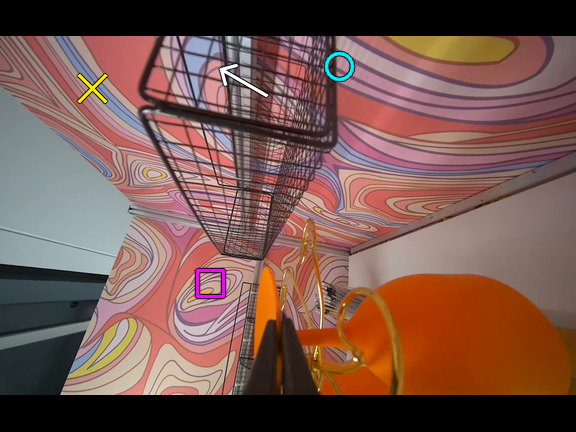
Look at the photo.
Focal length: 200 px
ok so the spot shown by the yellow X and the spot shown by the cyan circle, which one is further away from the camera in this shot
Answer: spot shown by the yellow X
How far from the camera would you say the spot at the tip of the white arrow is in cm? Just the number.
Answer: 28.0
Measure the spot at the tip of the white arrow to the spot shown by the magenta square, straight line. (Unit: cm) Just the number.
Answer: 71.7
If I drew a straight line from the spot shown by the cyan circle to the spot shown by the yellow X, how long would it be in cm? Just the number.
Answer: 42.1
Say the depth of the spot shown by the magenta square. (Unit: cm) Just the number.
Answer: 80.8
